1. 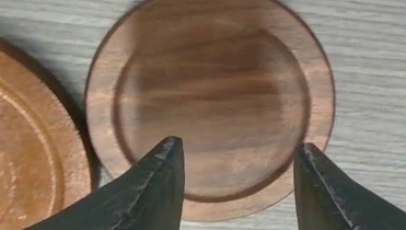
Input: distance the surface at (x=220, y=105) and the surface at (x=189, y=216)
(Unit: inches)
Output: 1.8 inches
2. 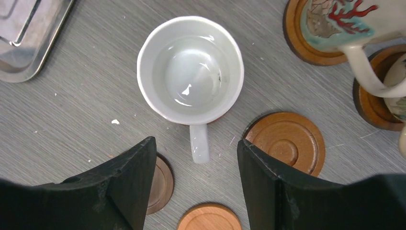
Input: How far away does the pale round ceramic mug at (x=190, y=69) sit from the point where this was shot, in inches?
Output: 10.1 inches
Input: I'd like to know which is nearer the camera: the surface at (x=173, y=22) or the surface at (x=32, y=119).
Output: The surface at (x=173, y=22)
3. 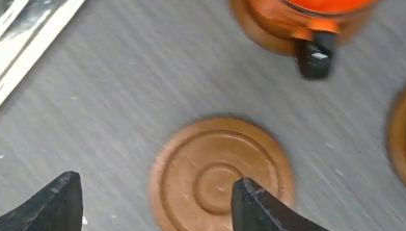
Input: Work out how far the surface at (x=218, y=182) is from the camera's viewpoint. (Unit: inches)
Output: 13.5 inches
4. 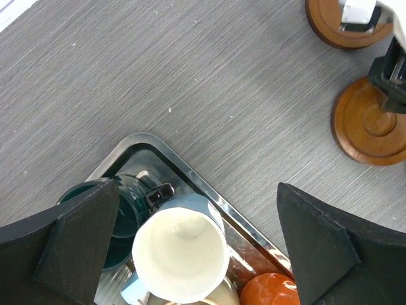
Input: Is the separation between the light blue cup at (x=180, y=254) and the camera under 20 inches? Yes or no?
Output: Yes
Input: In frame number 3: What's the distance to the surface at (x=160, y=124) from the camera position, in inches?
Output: 13.7 inches
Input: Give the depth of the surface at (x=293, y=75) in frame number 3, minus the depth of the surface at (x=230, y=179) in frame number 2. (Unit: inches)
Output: 2.7 inches
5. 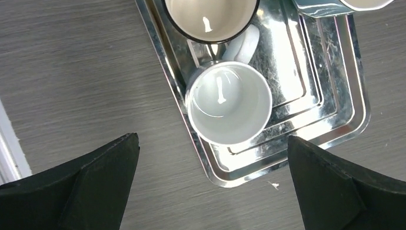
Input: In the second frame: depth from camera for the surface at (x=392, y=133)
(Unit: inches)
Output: 10.8 inches
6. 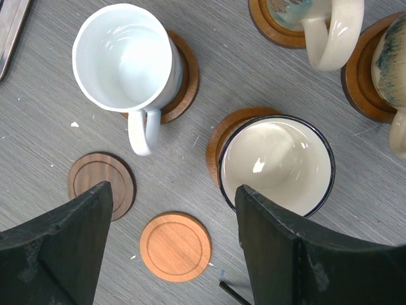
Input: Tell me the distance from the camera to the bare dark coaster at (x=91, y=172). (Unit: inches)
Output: 13.0 inches
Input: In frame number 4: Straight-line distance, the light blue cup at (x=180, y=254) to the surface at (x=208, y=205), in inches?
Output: 2.3 inches
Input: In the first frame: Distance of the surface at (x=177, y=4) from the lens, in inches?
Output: 6.2 inches
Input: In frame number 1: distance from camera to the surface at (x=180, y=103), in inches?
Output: 6.7 inches
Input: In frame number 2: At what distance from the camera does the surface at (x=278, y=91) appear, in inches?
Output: 10.5 inches
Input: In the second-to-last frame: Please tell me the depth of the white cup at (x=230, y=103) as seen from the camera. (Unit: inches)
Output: 13.4 inches
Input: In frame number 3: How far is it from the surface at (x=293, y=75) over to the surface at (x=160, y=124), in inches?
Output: 4.2 inches
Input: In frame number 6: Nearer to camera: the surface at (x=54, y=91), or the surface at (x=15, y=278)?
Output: The surface at (x=15, y=278)
